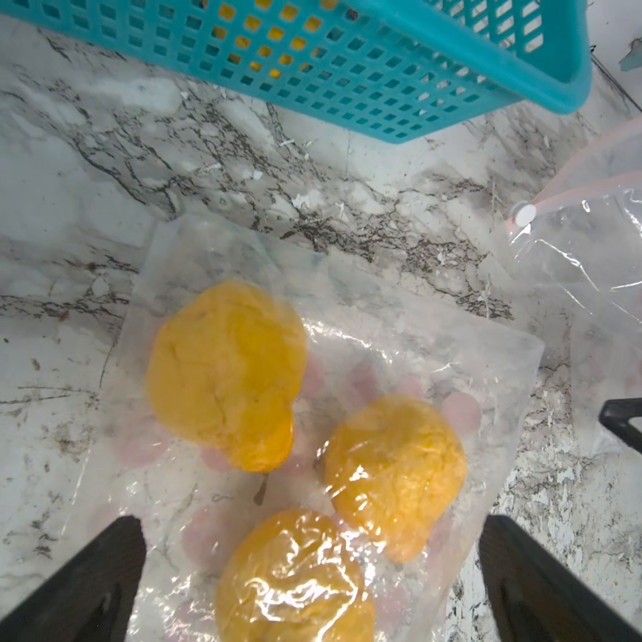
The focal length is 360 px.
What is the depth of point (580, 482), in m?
0.322
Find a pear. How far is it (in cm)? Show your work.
Position in the image: (296, 578)
Edges: (222, 575), (363, 575)
Size in pixels = 363 - 222 = 141 px
True size ~ 6.6 cm
Distance = focal length * true size / size in pixels = 360 * 6.6 / 141 = 16.9 cm
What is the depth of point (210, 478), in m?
0.182
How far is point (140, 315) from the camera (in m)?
0.175
